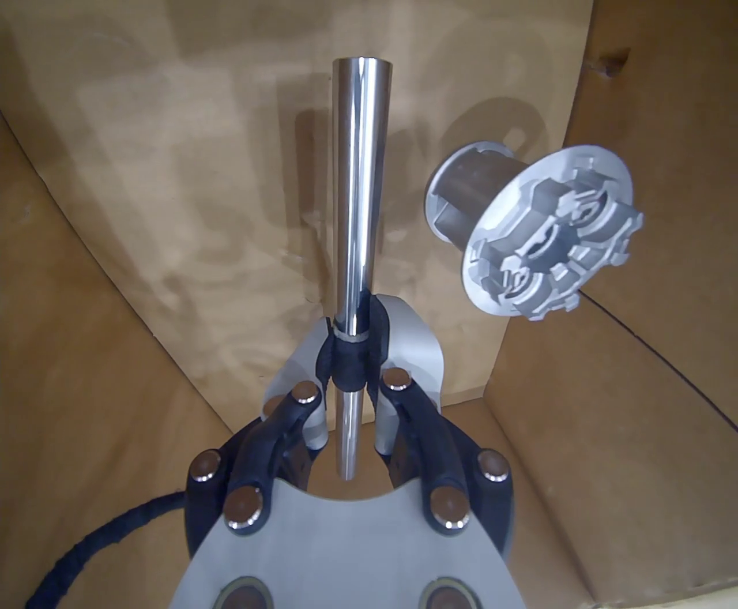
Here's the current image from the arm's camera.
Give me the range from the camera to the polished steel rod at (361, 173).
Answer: Approximately 8.5 cm.
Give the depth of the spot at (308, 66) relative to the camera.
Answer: I'd estimate 9.3 cm.
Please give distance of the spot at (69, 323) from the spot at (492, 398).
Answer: Close to 27.2 cm.
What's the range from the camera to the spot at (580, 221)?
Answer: About 8.7 cm from the camera.
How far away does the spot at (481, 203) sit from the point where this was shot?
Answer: It's 9.9 cm away.
